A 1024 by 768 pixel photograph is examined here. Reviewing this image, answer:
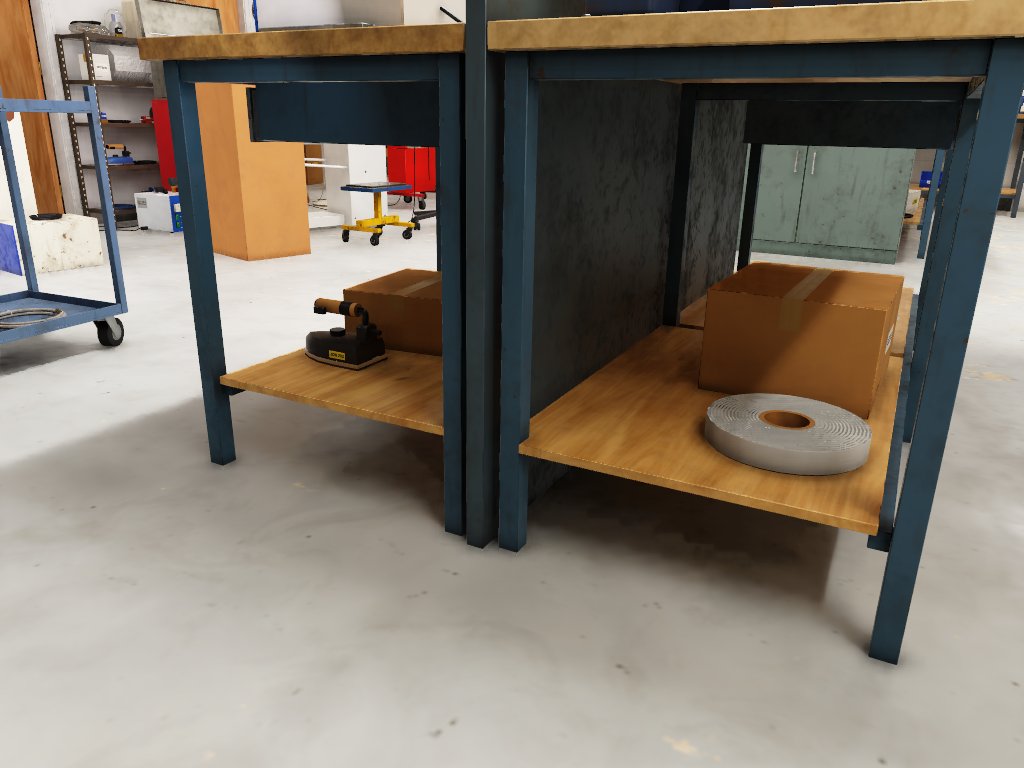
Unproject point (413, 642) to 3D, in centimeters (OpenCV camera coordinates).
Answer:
(-15.1, 39.7, 117.4)

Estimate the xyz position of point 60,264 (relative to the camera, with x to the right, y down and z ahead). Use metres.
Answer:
(-2.291, -0.606, 3.878)

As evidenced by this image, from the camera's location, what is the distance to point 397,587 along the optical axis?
4.301 feet

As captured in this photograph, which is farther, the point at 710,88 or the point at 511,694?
the point at 710,88

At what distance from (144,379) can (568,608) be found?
1.648 metres

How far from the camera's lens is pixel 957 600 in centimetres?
130.3

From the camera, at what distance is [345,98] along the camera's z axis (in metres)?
1.552

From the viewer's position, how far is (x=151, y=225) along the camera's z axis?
5.251m

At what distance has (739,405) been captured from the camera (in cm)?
142.8

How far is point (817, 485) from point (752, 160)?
1943 mm

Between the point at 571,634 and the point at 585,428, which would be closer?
the point at 571,634

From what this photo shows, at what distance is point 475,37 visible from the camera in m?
1.154

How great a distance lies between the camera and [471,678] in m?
1.100

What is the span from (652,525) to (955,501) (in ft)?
2.257

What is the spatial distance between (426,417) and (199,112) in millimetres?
3539

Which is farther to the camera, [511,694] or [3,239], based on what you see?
[3,239]

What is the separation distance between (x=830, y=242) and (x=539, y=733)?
14.043ft

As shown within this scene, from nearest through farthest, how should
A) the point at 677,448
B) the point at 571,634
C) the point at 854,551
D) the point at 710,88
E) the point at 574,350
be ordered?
the point at 571,634 → the point at 677,448 → the point at 854,551 → the point at 574,350 → the point at 710,88

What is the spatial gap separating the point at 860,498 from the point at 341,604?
2.768 feet

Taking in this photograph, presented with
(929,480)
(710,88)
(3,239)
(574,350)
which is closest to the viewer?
(929,480)

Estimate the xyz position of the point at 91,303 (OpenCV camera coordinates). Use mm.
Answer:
(-1446, -277, 2628)

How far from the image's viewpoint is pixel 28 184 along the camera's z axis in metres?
4.065

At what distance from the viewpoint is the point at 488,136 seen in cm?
120.1
